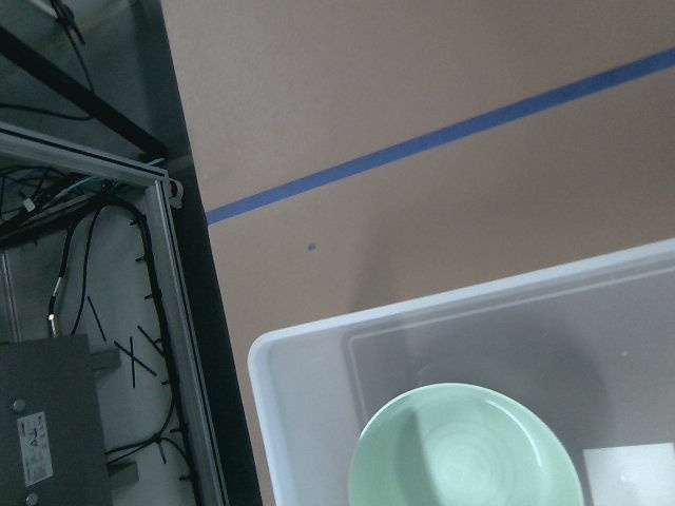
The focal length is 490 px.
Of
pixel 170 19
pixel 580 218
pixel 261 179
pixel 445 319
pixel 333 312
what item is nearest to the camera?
pixel 580 218

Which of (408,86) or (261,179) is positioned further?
(261,179)

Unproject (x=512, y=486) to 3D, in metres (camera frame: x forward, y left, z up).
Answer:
(0.284, -0.101, -0.134)

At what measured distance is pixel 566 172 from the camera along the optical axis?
0.286 metres

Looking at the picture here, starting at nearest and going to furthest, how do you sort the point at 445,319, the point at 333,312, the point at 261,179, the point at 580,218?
the point at 580,218, the point at 445,319, the point at 333,312, the point at 261,179

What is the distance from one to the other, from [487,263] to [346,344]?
10.6 cm

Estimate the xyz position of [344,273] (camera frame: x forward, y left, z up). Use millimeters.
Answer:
(331, -4, -12)

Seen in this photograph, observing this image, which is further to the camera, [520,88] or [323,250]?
[323,250]

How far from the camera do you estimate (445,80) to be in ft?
1.023

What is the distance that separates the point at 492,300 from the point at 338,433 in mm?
134

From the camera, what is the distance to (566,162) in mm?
286

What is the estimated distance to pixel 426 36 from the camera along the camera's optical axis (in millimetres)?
316

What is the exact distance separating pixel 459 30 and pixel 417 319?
7.30 inches

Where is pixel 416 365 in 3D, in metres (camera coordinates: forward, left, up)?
(0.312, -0.050, -0.070)

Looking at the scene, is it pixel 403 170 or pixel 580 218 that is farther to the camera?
pixel 403 170

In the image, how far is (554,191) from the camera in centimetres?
28.8

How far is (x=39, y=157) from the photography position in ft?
2.896

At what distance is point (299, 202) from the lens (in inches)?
13.58

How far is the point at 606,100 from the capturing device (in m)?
0.280

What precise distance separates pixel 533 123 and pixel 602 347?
0.136 metres

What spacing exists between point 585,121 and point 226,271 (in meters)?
0.256

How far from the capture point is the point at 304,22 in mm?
347

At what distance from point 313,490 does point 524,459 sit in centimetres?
14.0
